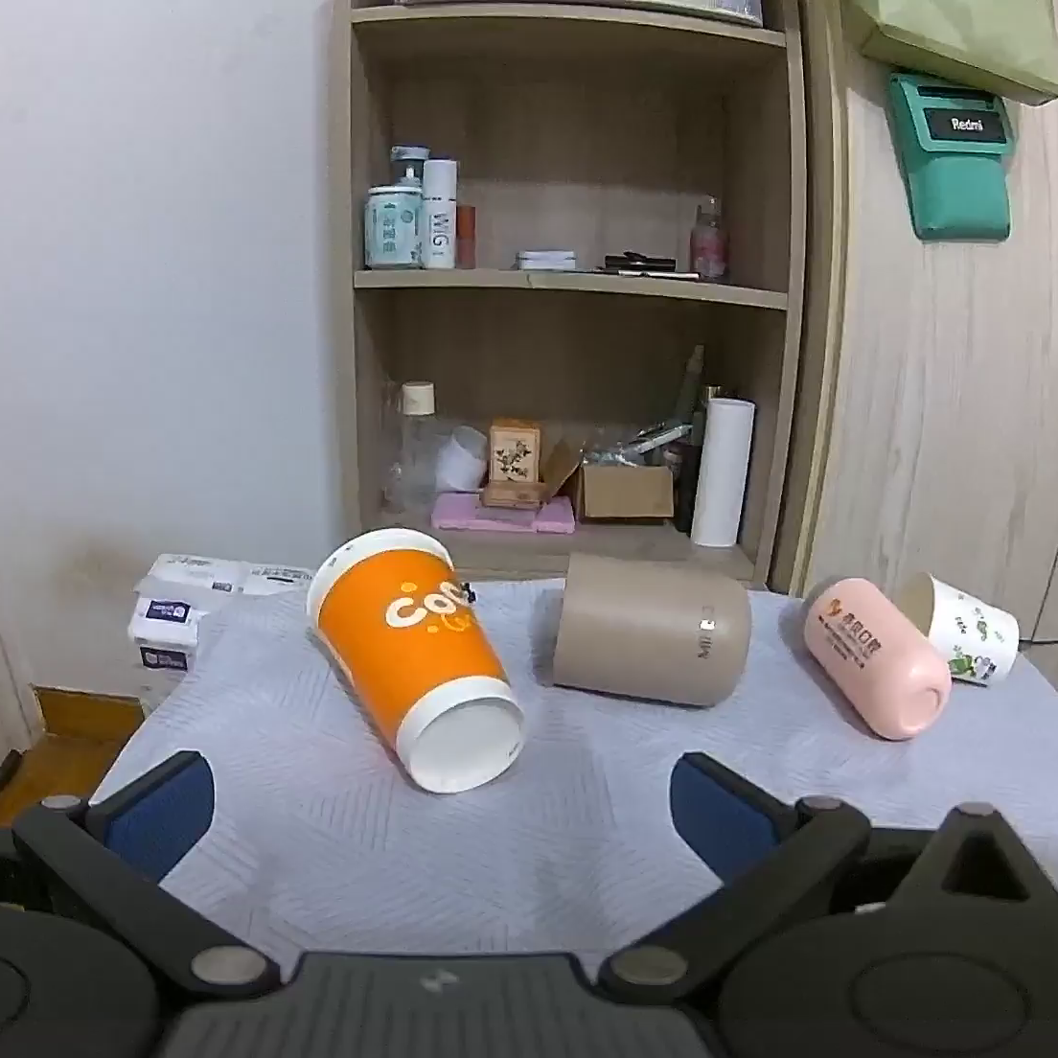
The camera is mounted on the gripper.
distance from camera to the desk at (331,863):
278 millimetres
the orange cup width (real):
71 millimetres
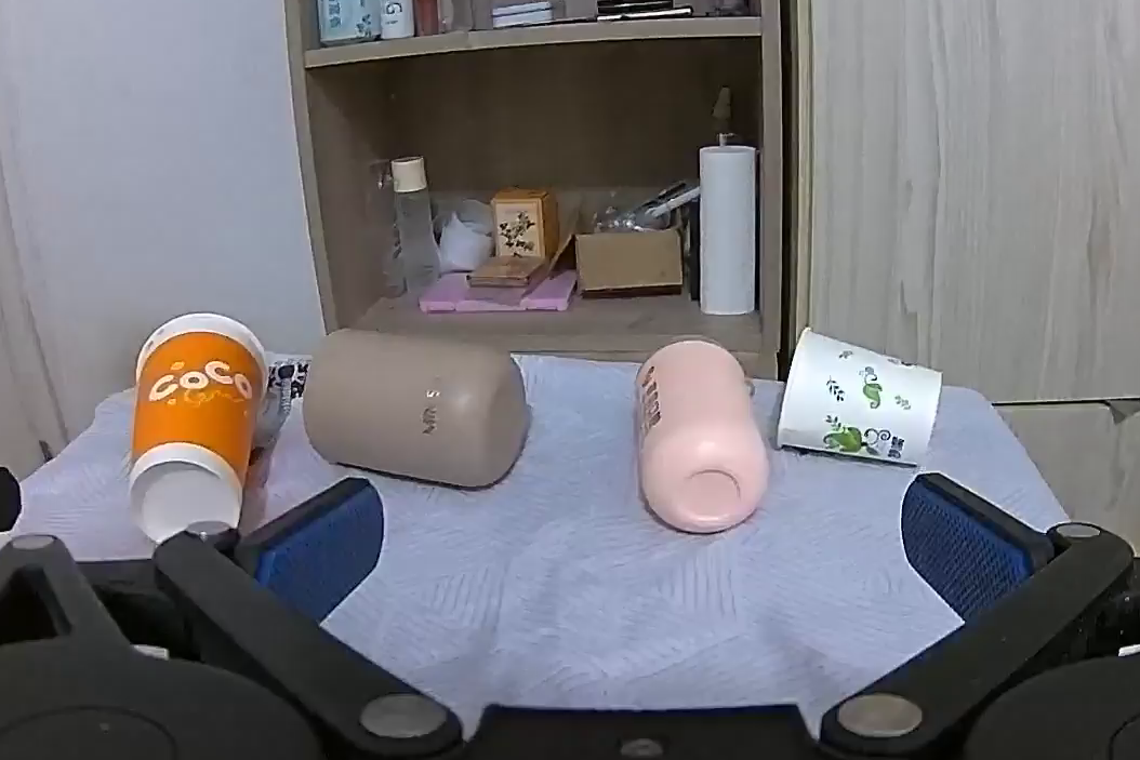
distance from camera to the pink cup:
353 millimetres
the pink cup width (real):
60 millimetres
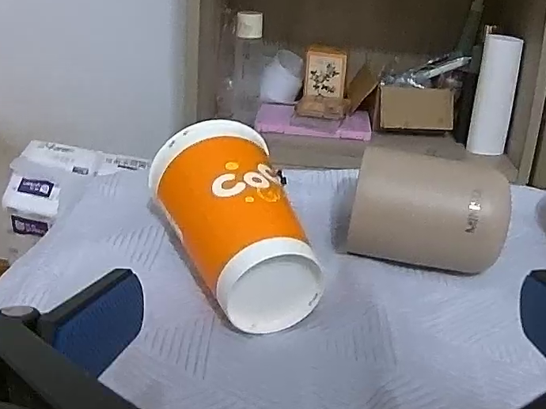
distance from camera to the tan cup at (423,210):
367 millimetres
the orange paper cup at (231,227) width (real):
70 millimetres
